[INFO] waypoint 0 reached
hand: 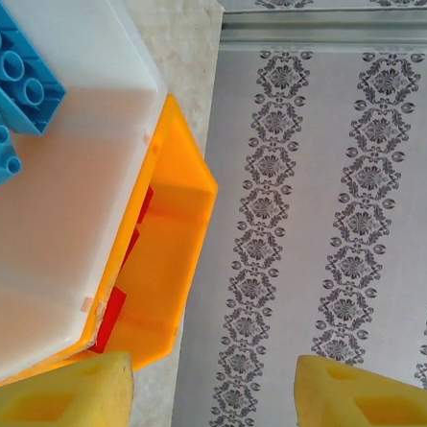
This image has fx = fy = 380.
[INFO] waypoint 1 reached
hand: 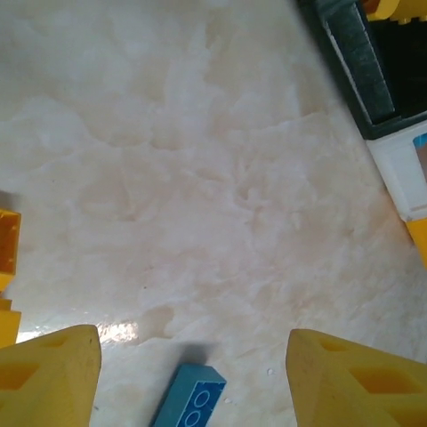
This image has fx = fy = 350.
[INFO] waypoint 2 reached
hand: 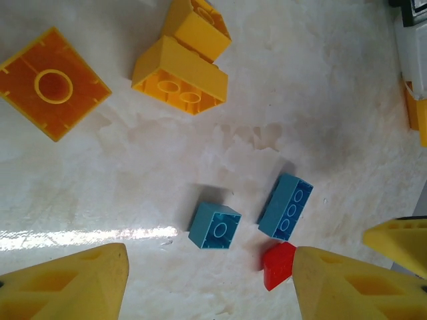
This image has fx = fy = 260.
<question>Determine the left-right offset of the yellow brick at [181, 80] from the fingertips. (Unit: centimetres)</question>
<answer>Left 1.6 cm</answer>
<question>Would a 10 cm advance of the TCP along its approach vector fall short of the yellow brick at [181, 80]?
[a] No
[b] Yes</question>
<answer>a</answer>
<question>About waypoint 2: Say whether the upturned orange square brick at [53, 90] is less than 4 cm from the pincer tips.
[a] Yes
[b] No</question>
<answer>b</answer>
